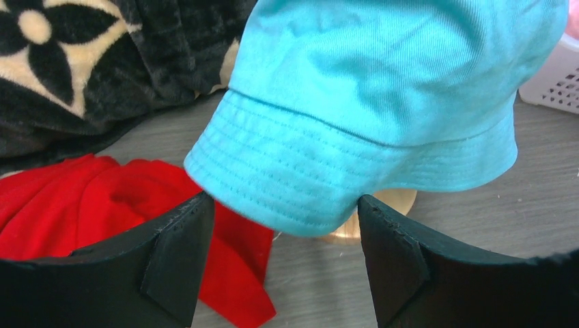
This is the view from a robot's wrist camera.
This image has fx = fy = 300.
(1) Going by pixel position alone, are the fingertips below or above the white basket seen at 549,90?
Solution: below
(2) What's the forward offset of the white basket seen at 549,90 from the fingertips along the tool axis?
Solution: 8.4 in
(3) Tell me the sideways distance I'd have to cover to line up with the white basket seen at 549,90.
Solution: 12.4 in to the right
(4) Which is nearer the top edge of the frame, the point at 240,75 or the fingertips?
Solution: the point at 240,75
